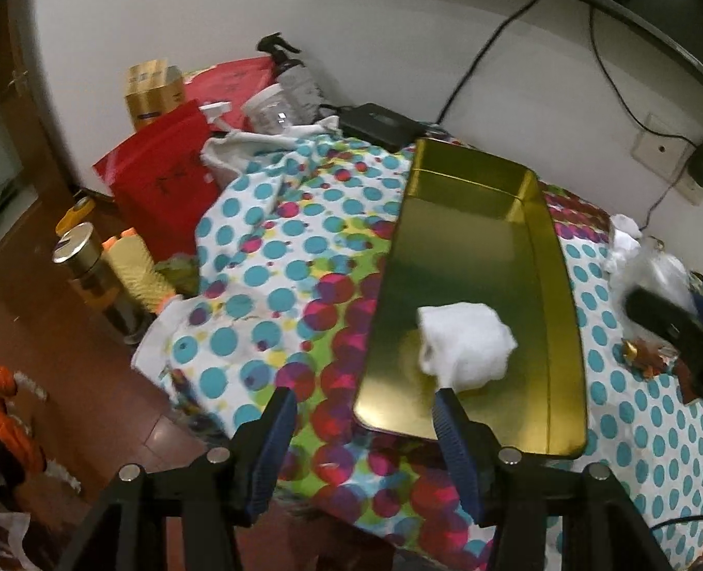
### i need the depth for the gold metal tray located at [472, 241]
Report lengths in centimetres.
31.2 cm.

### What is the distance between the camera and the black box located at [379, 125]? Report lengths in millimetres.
427 mm.

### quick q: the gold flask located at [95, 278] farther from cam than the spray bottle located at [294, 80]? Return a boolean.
False

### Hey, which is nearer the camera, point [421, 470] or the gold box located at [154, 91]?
Point [421, 470].

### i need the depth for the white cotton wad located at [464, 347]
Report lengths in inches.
7.3 in.

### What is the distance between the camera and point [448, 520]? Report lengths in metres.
0.159 m.

